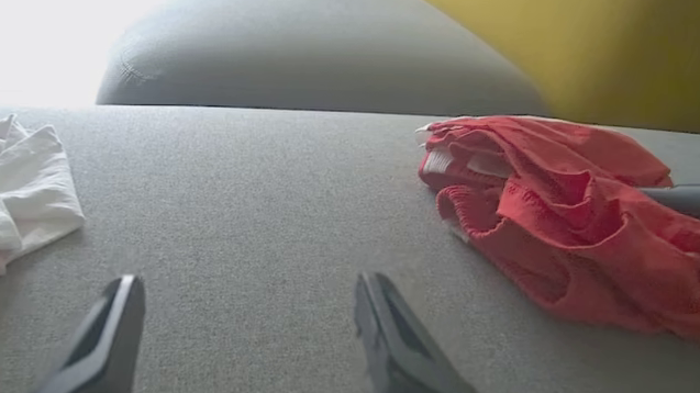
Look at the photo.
Input: Tell me whether the surface at (567,136) is closer to the camera than the surface at (319,265). Yes or no?
Output: No.
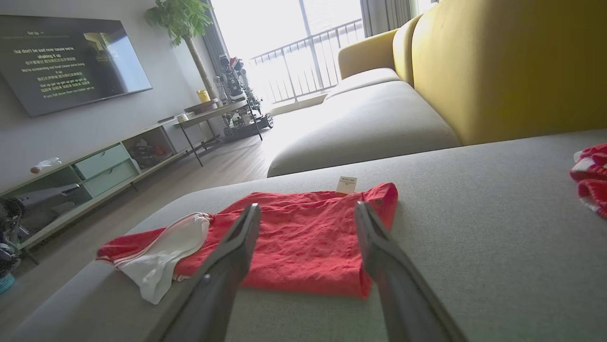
Input: Tell me whether the surface at (210,80) is closer to the camera than the surface at (256,73). Yes or no?
Output: Yes.
